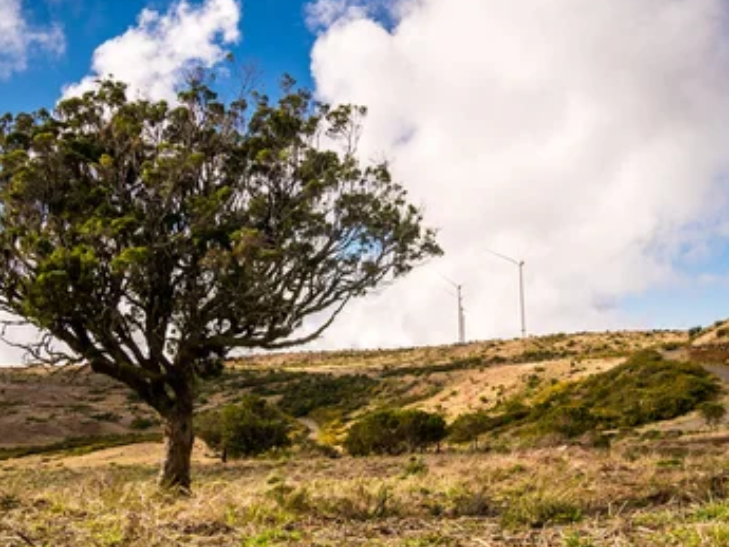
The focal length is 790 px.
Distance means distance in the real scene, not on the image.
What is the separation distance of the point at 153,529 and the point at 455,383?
2680 inches

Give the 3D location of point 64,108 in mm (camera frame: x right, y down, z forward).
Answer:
(-7335, -4039, 19339)

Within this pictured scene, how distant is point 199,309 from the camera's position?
18786 mm

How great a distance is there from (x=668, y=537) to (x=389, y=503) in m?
5.75

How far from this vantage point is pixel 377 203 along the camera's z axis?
810 inches

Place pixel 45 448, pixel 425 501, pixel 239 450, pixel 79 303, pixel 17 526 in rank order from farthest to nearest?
pixel 45 448 > pixel 239 450 > pixel 79 303 > pixel 425 501 > pixel 17 526

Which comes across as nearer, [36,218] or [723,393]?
[36,218]

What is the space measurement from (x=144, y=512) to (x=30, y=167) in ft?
32.9

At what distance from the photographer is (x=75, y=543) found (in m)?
8.47

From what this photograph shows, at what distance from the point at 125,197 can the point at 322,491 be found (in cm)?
828

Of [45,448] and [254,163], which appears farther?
[45,448]

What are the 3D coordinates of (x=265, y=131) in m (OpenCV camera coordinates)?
(-2.50, -3.57, 19.87)

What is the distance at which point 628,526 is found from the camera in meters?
8.79

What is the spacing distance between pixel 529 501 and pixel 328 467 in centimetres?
1685

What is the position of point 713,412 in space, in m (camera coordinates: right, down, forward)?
(19.10, 7.61, 43.58)

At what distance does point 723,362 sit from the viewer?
2313 inches

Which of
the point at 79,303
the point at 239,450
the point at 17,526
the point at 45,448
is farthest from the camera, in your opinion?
the point at 45,448

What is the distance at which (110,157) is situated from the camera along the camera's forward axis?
59.0 ft

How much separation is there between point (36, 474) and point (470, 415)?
32259mm

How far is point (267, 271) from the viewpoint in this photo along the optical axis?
18645mm

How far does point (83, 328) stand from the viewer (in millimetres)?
18672

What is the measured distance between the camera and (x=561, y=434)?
42.4 m

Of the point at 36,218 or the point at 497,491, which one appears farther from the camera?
the point at 36,218
